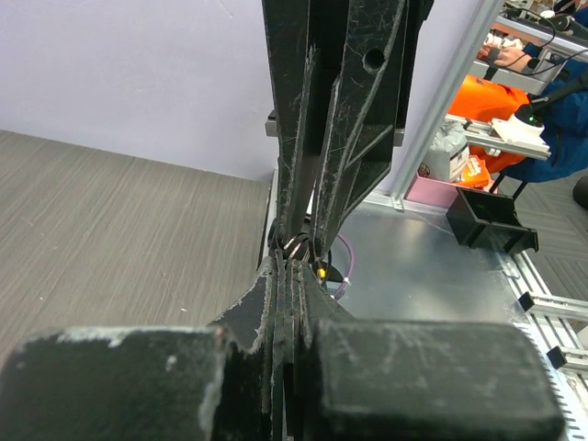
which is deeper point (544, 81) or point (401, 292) point (544, 81)
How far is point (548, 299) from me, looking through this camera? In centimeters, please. 66.9
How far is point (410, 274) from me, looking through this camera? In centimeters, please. 68.3
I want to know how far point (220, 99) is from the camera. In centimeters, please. 72.4
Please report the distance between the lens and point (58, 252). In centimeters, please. 55.2
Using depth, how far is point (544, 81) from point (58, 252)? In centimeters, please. 97.4
